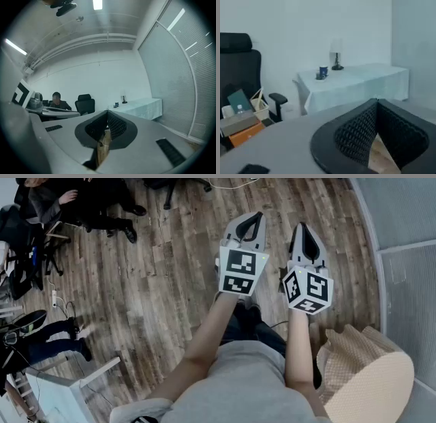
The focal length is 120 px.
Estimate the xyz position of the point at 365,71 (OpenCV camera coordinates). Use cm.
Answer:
(41.1, -15.6, 128.0)

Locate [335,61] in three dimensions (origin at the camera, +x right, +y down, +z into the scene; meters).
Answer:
(0.080, -0.296, 1.425)

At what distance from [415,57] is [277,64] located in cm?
160.8

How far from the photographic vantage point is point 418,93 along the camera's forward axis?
1229 mm

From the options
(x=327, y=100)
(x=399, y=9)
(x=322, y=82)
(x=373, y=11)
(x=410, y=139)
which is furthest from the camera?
(x=373, y=11)

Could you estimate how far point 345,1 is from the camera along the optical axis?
4.078ft

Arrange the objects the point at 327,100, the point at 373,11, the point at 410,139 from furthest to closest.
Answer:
the point at 373,11 → the point at 327,100 → the point at 410,139

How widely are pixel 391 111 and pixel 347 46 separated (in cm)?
151.1

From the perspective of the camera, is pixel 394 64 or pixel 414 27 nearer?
pixel 414 27

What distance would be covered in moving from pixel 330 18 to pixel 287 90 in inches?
37.91

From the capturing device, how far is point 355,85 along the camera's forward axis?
96.0 centimetres

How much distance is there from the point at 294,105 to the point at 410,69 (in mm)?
1509

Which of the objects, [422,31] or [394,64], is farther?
[394,64]

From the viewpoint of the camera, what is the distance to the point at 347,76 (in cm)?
114.7

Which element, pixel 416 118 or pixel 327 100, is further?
pixel 327 100

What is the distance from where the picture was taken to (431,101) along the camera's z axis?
1089 mm

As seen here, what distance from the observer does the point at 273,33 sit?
114.7 cm

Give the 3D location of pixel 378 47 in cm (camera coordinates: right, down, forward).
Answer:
(78.4, -60.8, 166.6)

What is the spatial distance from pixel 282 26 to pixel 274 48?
23.4 cm

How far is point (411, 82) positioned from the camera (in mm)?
1279

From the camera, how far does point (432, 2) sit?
0.684 meters

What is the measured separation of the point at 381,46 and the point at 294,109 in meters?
1.482

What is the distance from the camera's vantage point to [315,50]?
136.1cm
